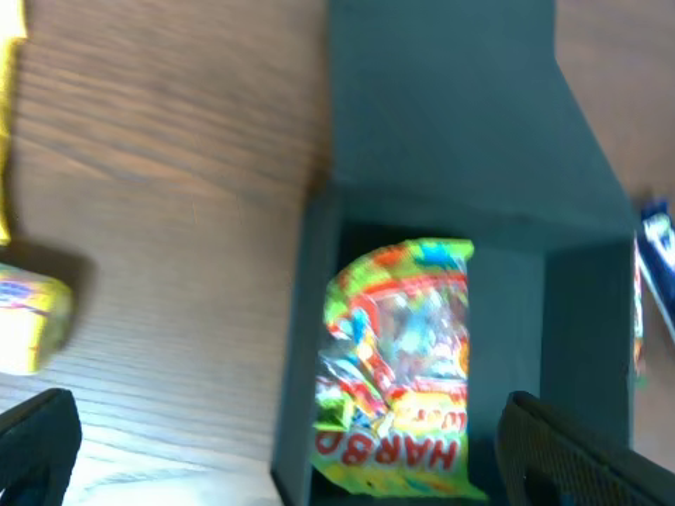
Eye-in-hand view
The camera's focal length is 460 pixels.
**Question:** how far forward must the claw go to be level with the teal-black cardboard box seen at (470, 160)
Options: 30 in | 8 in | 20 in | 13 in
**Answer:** 8 in

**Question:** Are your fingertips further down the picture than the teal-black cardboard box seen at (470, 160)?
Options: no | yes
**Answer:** yes

